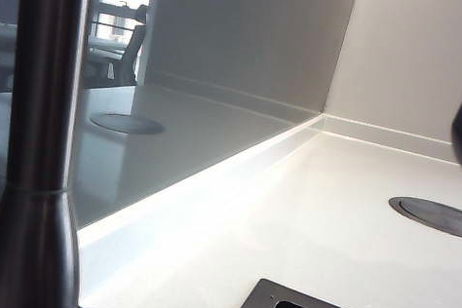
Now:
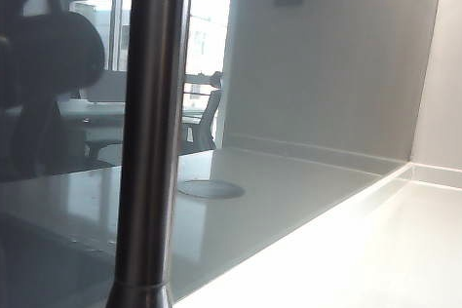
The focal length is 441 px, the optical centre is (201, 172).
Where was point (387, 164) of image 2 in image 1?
[302, 113]
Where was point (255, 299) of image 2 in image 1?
[168, 231]
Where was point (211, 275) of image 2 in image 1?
[124, 204]
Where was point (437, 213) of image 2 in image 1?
[342, 162]
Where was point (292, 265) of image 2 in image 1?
[207, 201]
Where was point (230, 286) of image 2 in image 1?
[143, 215]
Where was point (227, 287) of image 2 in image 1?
[140, 216]
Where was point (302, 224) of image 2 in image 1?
[219, 162]
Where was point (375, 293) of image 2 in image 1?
[281, 229]
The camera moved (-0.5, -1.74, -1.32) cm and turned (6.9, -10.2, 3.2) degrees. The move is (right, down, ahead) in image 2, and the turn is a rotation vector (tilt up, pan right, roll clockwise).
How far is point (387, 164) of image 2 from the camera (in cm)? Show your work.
In image 1: (302, 113)
Lens distortion: small
Corrected for the turn = (302, 113) rotated by (-6.9, 10.2, -3.2) degrees = (385, 157)
Disparity in y = 157 - 164 = -7 px, too small to triangulate
Depth by eye ~ 100.1 cm
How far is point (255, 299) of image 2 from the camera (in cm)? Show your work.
In image 1: (168, 231)
Lens distortion: small
Corrected for the turn = (168, 231) rotated by (-6.9, 10.2, -3.2) degrees = (252, 286)
Disparity in y = 286 - 299 = -13 px
Pixels from centre = 286 - 172 = 114 px
Depth = (focal length * move down - pixels from centre * move ahead) / disparity = (441 * (-1.74) - 114 * (-1.32)) / (-13) = (-767.34 - (-150.48)) / (-13) = -616.86 / (-13) = 47.5 cm
